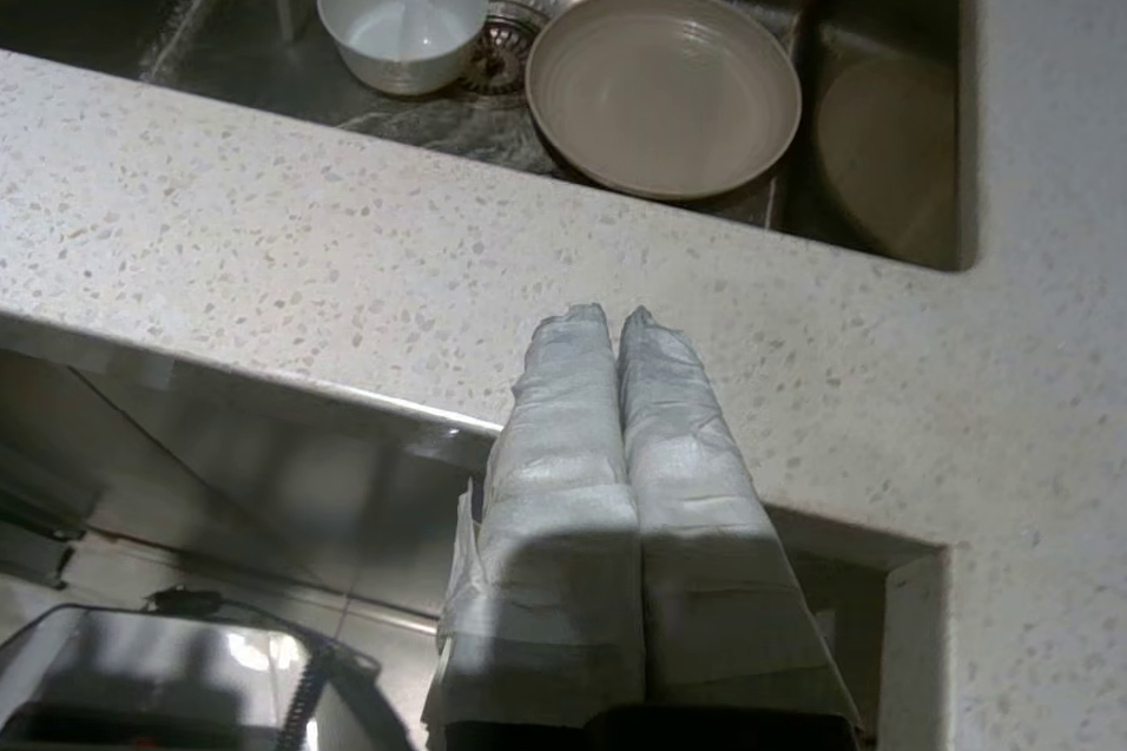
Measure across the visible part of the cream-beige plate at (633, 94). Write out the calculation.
Real size ≈ 19.6 cm
Edges: (527, 94), (799, 94)
Size in pixels = 799 - 527 = 272 px
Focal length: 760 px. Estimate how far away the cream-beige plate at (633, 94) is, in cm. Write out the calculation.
Depth = focal length × real size / size in pixels = 760 × 19.6 / 272 = 54.8 cm
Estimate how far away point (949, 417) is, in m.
0.248
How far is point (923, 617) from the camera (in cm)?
23.1
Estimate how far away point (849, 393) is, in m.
0.250
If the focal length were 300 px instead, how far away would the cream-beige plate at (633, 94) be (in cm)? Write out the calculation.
Depth = focal length × real size / size in pixels = 300 × 19.6 / 272 = 21.6 cm
